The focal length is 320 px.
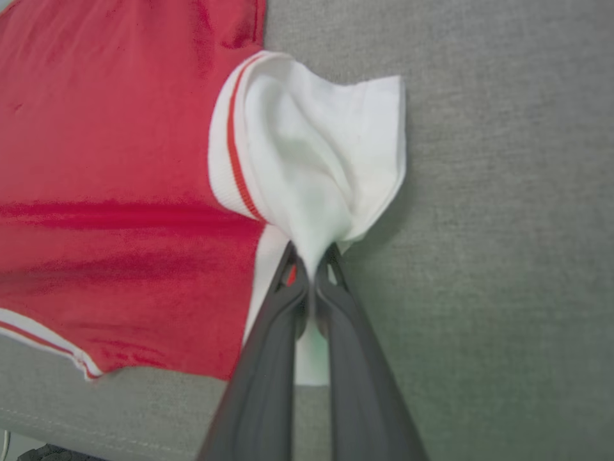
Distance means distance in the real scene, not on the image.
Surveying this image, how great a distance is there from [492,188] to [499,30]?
6.8cm

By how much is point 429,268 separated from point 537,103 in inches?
2.80

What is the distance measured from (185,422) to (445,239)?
140 millimetres

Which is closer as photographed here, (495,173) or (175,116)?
(495,173)

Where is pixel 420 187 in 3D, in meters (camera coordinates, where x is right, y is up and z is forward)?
(0.043, 0.016, 0.117)

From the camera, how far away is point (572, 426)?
9.3cm

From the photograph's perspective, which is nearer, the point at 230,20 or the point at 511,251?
the point at 511,251

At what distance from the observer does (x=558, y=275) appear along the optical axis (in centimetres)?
9.8

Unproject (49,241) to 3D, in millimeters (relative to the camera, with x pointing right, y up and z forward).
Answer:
(-152, -6, 180)

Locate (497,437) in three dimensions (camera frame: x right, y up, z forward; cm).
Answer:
(6.3, -6.8, 10.0)

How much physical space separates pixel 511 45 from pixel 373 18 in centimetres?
6.0

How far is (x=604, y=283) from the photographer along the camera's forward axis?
94mm

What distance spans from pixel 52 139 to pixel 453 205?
0.242 meters

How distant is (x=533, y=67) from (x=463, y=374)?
0.115 meters

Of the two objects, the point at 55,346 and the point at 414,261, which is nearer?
the point at 414,261

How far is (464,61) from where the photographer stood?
0.401 feet

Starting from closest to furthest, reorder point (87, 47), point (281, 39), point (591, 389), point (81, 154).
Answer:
point (591, 389), point (281, 39), point (81, 154), point (87, 47)

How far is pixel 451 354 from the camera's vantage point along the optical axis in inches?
4.24

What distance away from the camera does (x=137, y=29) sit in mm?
188

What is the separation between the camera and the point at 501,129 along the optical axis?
11.1 cm

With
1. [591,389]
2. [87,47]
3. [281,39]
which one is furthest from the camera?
[87,47]

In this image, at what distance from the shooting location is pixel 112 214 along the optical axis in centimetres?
16.7

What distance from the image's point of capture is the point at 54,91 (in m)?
0.214
